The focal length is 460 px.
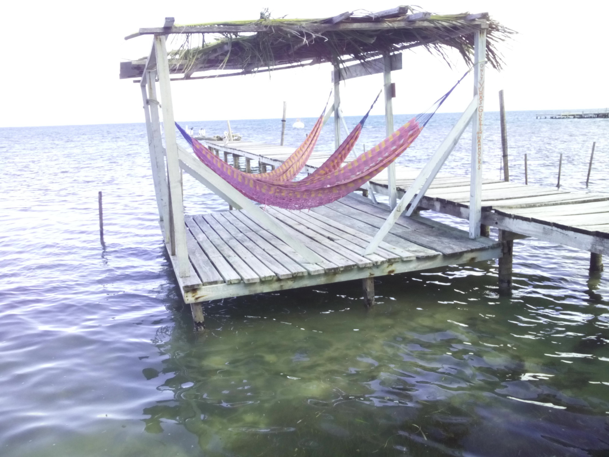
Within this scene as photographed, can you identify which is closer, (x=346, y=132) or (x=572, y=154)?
(x=346, y=132)

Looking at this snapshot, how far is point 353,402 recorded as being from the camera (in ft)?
10.6

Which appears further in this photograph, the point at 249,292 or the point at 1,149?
the point at 1,149

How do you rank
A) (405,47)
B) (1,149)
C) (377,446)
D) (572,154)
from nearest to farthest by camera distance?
(377,446) → (405,47) → (572,154) → (1,149)

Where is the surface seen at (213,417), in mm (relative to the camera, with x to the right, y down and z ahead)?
(-613, 1276, 3133)

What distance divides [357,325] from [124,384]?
2101mm

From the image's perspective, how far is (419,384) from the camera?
3.45 meters

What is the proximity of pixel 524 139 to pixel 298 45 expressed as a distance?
100 ft

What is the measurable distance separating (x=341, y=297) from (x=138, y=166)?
62.7 feet

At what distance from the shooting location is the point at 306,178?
5203 mm

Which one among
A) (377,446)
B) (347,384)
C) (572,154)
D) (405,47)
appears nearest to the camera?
(377,446)

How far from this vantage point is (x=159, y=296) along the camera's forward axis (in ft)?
17.7

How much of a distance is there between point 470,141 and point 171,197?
30.7m

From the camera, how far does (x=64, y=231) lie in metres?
8.80

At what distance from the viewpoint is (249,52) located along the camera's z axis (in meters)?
4.34

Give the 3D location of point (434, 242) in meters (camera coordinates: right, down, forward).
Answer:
(1.38, 0.15, 4.91)

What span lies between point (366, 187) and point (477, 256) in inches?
108

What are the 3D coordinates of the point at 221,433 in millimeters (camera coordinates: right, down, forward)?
(-530, 1313, 2961)

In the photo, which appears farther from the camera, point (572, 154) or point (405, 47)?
point (572, 154)

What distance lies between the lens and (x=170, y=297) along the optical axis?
536 cm

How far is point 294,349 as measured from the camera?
399 centimetres

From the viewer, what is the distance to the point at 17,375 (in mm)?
3752

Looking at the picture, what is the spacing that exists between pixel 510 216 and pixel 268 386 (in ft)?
9.05
